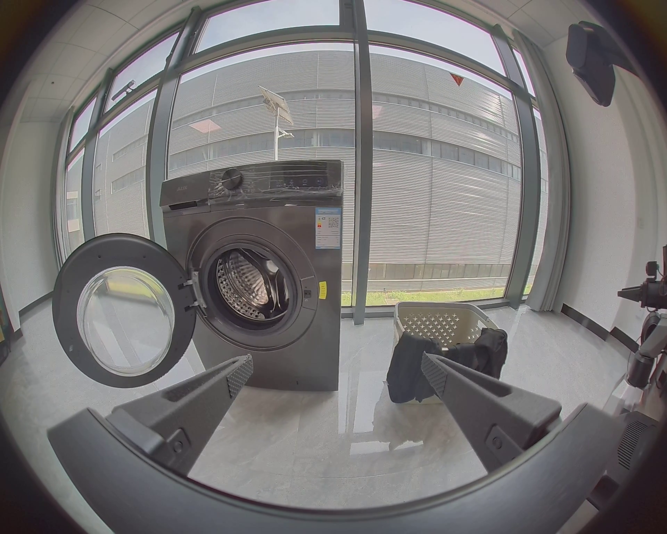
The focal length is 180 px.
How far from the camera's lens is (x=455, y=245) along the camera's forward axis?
45.91 inches

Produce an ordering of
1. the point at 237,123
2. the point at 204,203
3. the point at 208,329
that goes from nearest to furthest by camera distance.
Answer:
the point at 204,203 → the point at 208,329 → the point at 237,123

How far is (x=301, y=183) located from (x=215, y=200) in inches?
9.66

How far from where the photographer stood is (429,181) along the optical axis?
3.390 feet

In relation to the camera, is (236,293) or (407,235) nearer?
(236,293)

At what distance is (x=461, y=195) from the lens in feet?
3.475

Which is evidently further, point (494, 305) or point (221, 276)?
point (494, 305)

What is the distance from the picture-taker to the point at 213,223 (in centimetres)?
44.8

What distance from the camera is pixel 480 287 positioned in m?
1.278

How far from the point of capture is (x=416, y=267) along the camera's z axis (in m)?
1.210

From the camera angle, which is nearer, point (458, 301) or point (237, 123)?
point (237, 123)

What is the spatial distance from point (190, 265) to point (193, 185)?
25.2cm

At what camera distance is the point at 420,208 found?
108.7cm

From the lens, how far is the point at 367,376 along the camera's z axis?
2.410 feet

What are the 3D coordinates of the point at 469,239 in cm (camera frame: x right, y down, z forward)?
(102.8, -20.3, 115.4)

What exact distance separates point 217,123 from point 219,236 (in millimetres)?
1077

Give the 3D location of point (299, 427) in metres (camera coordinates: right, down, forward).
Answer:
(-0.119, 0.569, 0.499)

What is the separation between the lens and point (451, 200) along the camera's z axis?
107.0 cm

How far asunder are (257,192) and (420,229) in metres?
1.051

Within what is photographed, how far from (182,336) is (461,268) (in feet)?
5.510

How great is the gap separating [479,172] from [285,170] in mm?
1408

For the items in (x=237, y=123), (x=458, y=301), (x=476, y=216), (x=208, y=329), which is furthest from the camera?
(x=458, y=301)

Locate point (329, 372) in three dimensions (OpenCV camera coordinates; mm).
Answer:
(-15, 394, 610)
